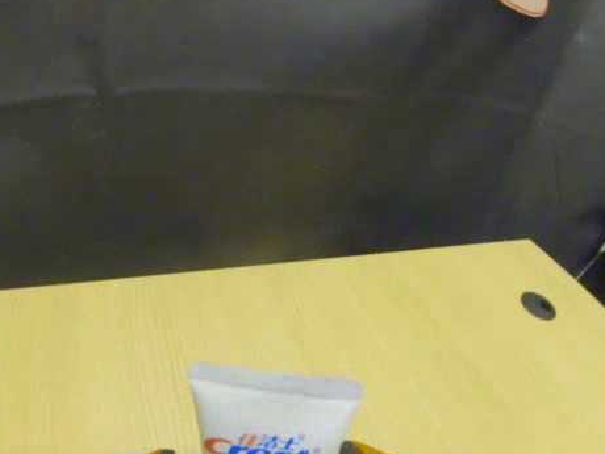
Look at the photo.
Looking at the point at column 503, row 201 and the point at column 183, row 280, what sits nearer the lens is the point at column 183, row 280.
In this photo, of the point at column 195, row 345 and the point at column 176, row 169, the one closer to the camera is the point at column 195, row 345.
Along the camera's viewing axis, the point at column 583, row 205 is fifty-three centimetres out.
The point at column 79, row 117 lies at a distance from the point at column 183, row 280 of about twenty-one centimetres.
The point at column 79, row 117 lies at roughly thirty-five centimetres from the camera.
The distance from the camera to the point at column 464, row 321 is thirty-seven centimetres.
